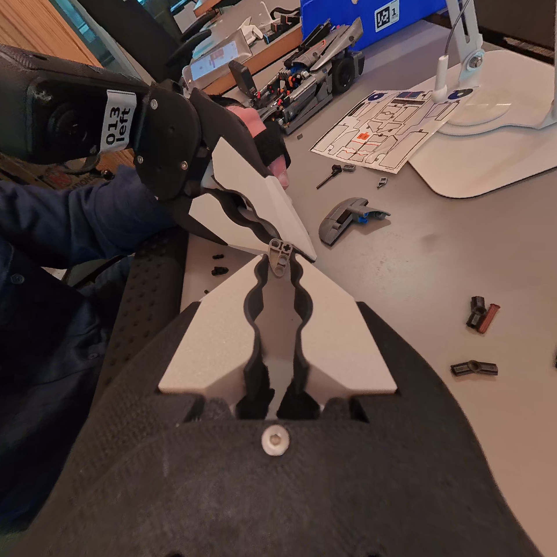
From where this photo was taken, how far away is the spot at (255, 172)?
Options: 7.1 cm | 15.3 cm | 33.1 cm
15.3 cm
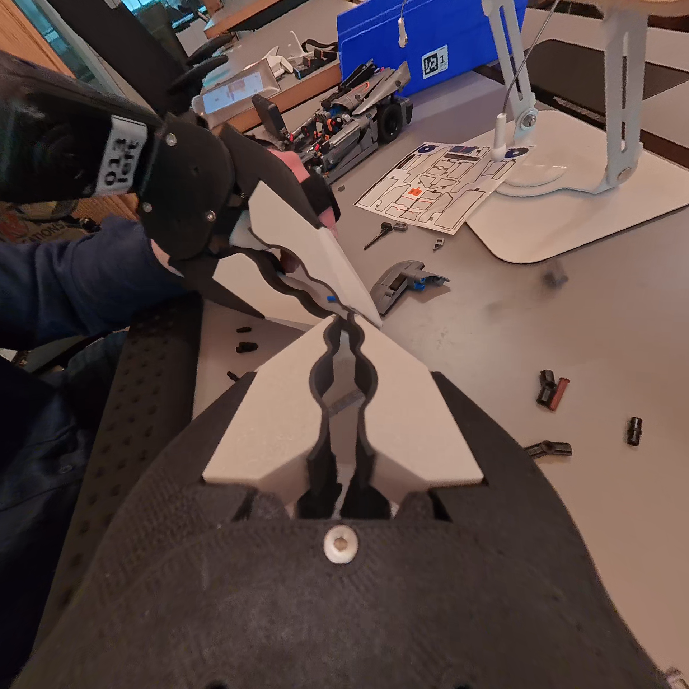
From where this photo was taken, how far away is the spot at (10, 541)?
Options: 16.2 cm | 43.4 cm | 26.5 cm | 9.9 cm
26.5 cm
